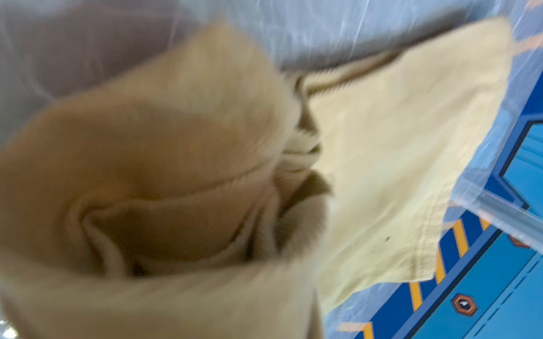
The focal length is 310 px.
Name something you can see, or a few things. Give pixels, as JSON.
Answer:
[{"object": "roll", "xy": [154, 185]}]

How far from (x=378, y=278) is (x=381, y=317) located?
55.4 centimetres

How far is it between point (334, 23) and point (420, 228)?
0.846 ft

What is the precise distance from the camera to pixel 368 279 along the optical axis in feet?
1.177

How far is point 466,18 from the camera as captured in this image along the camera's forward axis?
0.754 ft

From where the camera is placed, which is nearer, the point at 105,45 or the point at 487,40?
the point at 105,45

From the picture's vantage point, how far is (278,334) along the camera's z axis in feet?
0.240

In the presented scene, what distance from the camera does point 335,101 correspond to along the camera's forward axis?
6.10 inches

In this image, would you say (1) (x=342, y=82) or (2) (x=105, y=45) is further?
(1) (x=342, y=82)

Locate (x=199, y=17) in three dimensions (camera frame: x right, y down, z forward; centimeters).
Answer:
(-2.2, -4.3, 9.0)

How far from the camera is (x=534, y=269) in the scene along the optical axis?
0.833 metres

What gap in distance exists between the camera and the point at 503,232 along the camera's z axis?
876 millimetres

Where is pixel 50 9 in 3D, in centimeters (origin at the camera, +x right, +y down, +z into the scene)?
(-5.0, -3.4, 6.1)

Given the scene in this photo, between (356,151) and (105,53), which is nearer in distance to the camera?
(105,53)

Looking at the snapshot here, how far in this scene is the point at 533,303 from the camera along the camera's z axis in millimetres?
808

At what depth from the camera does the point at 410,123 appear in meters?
0.215

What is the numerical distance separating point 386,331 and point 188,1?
2.976ft

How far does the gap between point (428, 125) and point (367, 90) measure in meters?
0.085
